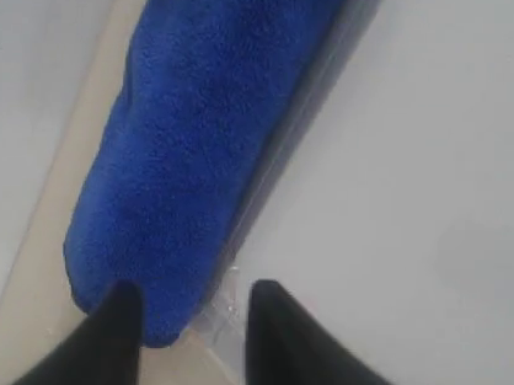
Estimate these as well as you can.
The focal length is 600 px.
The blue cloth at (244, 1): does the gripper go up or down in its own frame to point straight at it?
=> Up.
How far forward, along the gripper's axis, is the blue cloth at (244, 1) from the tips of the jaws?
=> Approximately 0.064 metres.
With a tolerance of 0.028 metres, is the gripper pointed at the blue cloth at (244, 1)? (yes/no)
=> No.
